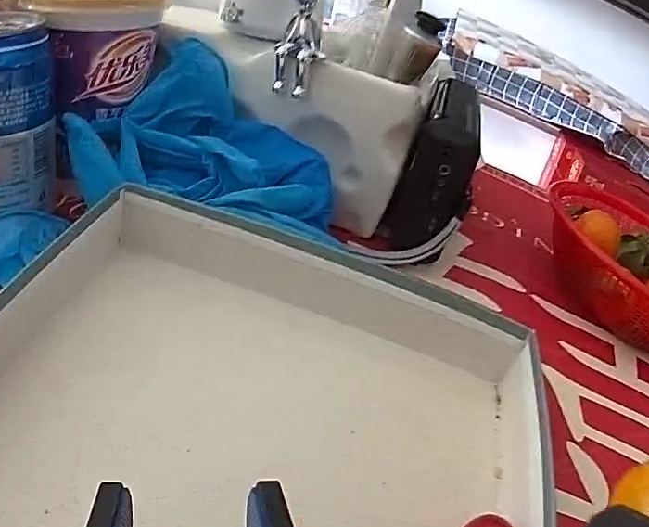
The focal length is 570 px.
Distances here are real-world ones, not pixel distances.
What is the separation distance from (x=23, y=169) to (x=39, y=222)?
2.8 centimetres

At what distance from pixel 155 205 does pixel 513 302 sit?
0.735 feet

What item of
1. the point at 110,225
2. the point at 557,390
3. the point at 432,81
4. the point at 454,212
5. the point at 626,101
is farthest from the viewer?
the point at 626,101

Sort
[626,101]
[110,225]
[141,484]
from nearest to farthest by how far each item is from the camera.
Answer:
[141,484]
[110,225]
[626,101]

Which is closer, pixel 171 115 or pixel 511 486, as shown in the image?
pixel 511 486

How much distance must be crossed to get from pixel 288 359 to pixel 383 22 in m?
0.193

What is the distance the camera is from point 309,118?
317 mm

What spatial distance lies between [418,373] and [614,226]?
19.7 centimetres

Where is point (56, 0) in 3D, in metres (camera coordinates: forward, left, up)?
(0.242, 0.124, 0.138)

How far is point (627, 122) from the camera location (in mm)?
1457

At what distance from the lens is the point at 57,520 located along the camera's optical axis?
15.0 centimetres

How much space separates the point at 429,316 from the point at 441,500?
0.087m

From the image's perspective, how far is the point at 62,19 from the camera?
0.813 feet

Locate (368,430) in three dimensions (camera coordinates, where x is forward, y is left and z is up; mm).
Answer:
(224, -19, -67)

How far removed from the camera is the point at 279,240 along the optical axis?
0.262 metres

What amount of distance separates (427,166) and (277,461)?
19.1 cm

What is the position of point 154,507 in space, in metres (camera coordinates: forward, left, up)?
(0.166, 0.054, -0.079)

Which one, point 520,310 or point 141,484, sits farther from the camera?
point 520,310

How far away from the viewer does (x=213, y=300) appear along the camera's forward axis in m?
0.261

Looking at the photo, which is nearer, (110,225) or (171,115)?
(110,225)

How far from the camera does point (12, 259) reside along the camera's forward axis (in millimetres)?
228

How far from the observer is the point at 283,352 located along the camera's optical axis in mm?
247

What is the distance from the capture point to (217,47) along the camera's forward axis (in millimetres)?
310
